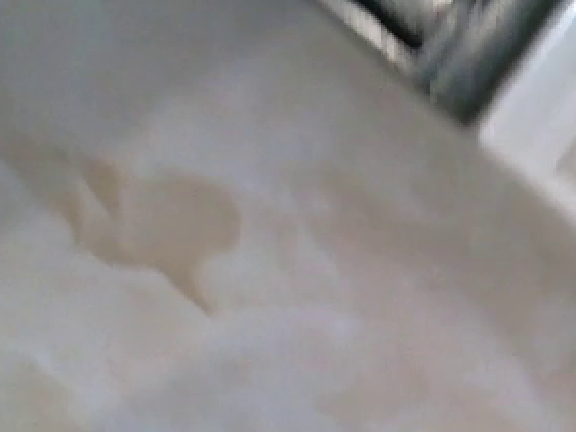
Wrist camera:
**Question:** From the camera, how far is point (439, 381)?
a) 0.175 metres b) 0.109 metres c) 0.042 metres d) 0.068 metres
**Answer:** a) 0.175 metres

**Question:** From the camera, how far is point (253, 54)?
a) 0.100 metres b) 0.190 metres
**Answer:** b) 0.190 metres

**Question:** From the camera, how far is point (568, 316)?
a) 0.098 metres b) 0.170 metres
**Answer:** b) 0.170 metres

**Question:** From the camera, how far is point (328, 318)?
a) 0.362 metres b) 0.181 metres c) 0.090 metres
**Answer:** b) 0.181 metres

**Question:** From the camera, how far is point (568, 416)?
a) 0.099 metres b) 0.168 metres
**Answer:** b) 0.168 metres

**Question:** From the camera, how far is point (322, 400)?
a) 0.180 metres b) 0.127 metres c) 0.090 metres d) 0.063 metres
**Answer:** a) 0.180 metres

